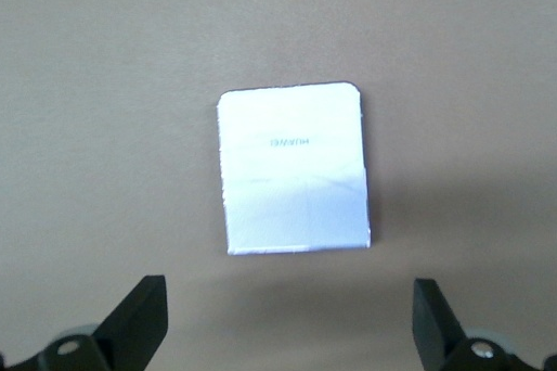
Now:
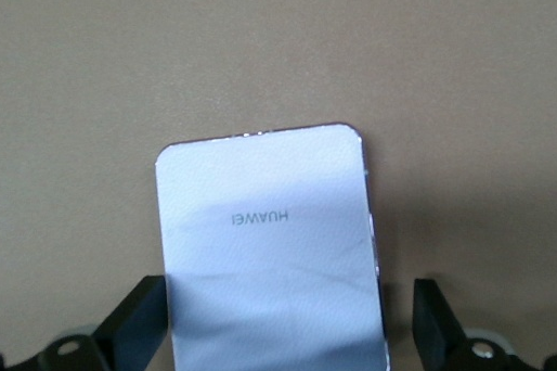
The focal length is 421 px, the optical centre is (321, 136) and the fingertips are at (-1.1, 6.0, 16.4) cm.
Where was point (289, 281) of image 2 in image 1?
[307, 184]
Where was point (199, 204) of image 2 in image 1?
[249, 132]
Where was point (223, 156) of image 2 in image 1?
[266, 100]
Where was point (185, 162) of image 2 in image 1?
[239, 103]
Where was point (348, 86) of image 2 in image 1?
[351, 57]
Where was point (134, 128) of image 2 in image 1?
[197, 79]
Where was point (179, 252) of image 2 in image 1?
[234, 163]
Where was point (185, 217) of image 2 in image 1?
[239, 140]
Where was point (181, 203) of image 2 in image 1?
[236, 131]
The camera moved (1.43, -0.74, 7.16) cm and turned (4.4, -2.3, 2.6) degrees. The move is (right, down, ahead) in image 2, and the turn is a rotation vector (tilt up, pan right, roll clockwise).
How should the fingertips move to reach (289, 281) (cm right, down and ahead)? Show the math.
Same point in image 1: (307, 184)
Lens distortion: small
Corrected for the turn = (307, 184) rotated by (-4.4, 2.3, -2.6) degrees = (327, 217)
Disparity in y = 217 - 281 = -64 px
Pixels from centre = 217 - 136 = 81 px
Depth = (focal length × move down - pixels from centre × move ahead) / disparity = (421 × (-0.74) - 81 × 7.16) / (-64) = (-311.54 - 579.96) / (-64) = -891.5 / (-64) = 13.9 cm
Right of the camera = (x - centre x) × depth / focal length = (289 - 321) × 13.9 / 421 = -1.1 cm
Down from the camera = (y - centre y) × depth / focal length = (281 - 136) × 13.9 / 421 = 4.8 cm
Offset = (right, down, depth) - fingertips = (-1.1, 4.8, 13.9) - (-1.1, 6.0, 16.4) = (0.0, -1.2, -2.5) cm
Between the fingers? maybe
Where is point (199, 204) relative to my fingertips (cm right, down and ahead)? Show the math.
Same point in image 1: (249, 132)
Lens distortion: small
Corrected for the turn = (249, 132) rotated by (-4.4, 2.3, -2.6) degrees = (267, 167)
Disparity in x = 267 - 199 = 68 px
Pixels from centre = 267 - 321 = -54 px
Depth = (focal length × move right - pixels from centre × move ahead) / disparity = (421 × 1.43 - (-54) × 7.16) / 68 = (602.03 - (-386.64)) / 68 = 988.67 / 68 = 14.5 cm
Right of the camera = (x - centre x) × depth / focal length = (199 - 321) × 14.5 / 421 = -4.2 cm
Down from the camera = (y - centre y) × depth / focal length = (204 - 136) × 14.5 / 421 = 2.3 cm
Offset = (right, down, depth) - fingertips = (-4.2, 2.3, 14.5) - (-1.1, 6.0, 16.4) = (-3.1, -3.7, -1.9) cm
Between the fingers? no
